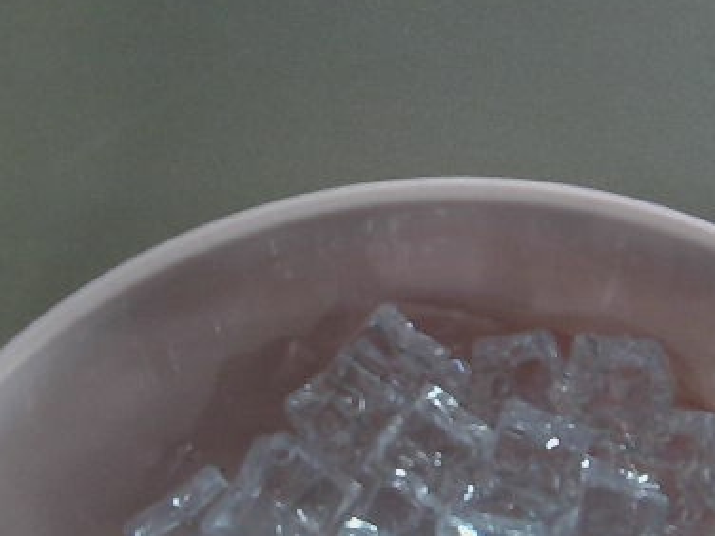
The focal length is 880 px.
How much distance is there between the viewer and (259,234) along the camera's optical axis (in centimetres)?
13.1

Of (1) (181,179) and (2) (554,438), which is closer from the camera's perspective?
(2) (554,438)

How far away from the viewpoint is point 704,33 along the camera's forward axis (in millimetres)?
224

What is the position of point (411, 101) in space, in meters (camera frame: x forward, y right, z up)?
(0.228, 0.014, 0.043)

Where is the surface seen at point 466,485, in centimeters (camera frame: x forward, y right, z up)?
(17.6, 2.2, -4.4)

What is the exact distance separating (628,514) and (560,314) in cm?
4.5

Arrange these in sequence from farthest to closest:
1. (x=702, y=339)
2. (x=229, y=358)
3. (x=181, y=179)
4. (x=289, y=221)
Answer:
(x=181, y=179)
(x=229, y=358)
(x=702, y=339)
(x=289, y=221)

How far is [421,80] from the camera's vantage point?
0.228m

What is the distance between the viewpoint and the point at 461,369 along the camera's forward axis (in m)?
0.183

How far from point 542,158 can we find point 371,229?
101mm

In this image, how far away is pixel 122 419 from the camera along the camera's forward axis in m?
0.171

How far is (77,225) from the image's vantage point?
23.3 centimetres

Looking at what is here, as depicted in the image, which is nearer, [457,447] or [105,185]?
[457,447]

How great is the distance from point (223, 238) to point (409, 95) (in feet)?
0.366

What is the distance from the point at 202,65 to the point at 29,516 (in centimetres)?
12.1

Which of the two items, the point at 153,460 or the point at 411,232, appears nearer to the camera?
the point at 411,232

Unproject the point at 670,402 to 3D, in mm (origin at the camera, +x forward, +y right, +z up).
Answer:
(176, 64, -28)

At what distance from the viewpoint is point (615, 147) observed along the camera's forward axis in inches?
8.82

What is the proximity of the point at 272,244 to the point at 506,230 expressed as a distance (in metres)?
0.037

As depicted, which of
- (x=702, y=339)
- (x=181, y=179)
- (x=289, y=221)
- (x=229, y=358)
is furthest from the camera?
(x=181, y=179)

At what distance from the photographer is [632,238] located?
0.133m

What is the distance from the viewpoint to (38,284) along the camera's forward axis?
233 mm

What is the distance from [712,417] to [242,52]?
145mm
